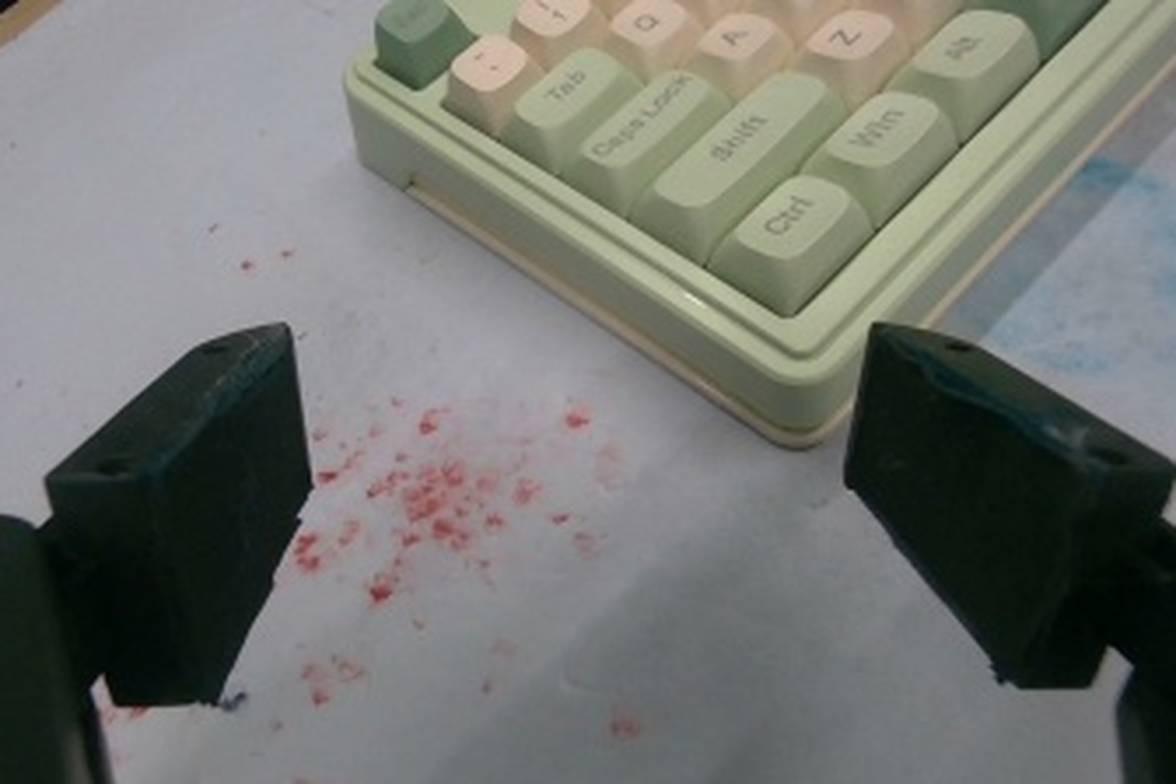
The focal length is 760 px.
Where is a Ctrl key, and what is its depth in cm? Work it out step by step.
Location: (803, 232)
Edge pixels: (744, 293), (845, 191)
Size in the image = sqrt((845 - 744)**2 + (293 - 191)**2) = 144 px
Physical size ~ 2.3 cm
Depth = focal length * physical size / size in the image = 760 * 2.3 / 144 = 12.1 cm
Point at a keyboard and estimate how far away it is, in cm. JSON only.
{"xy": [754, 166], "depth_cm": 13.2}
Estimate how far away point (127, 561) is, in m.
0.071
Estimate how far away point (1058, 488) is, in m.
0.071
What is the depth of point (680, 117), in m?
0.142
